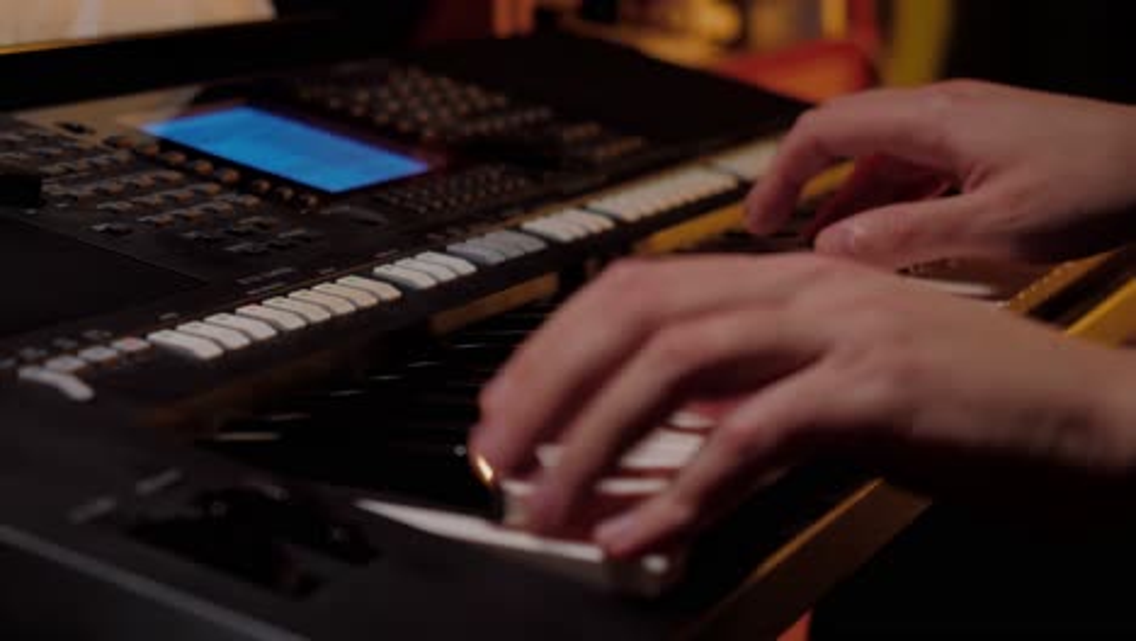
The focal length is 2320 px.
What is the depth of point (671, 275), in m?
0.478
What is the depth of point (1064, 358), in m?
0.495
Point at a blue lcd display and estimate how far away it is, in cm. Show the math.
Position in the image: (287, 149)
Edges: (146, 125), (428, 168)
Apparent size = sqrt((428 - 146)**2 + (168 - 125)**2) = 285 px
Real size ~ 8.5 cm
Distance = focal length * real size / apparent size = 2320 * 8.5 / 285 = 69.2 cm
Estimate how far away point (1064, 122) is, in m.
0.656
